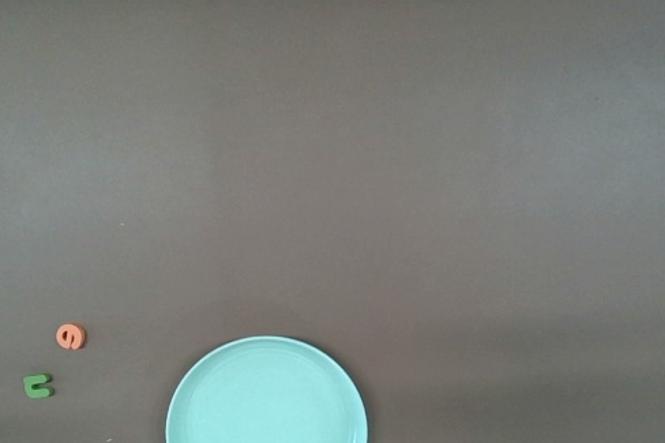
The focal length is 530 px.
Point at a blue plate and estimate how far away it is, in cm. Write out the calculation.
Location: (265, 417)
Endpoints: (166, 433), (367, 433)
Apparent size = 367 - 166 = 201 px
Real size: about 19.7 cm
Distance = focal length * real size / apparent size = 530 * 19.7 / 201 = 51.9 cm
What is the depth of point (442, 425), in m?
0.540
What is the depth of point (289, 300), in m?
0.528
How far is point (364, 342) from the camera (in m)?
0.532
